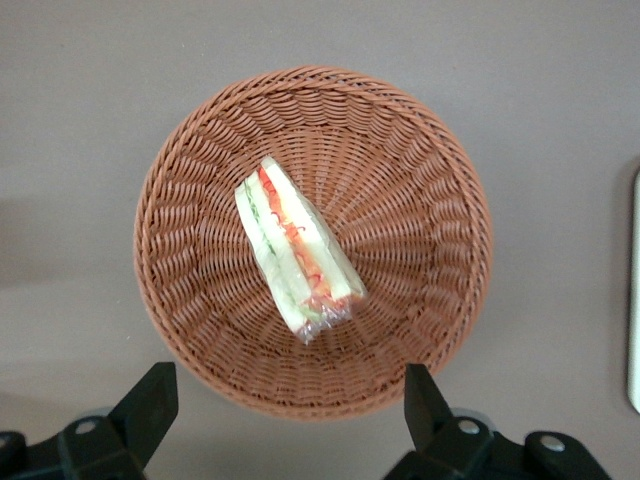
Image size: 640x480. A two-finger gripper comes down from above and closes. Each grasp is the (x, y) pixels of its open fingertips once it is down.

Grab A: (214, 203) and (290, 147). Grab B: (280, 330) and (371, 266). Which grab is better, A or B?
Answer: B

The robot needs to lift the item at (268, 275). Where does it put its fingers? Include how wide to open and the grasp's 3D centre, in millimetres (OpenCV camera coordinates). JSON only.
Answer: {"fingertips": [[262, 298], [345, 235]], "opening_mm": 75, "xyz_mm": [-14, 16, 276]}

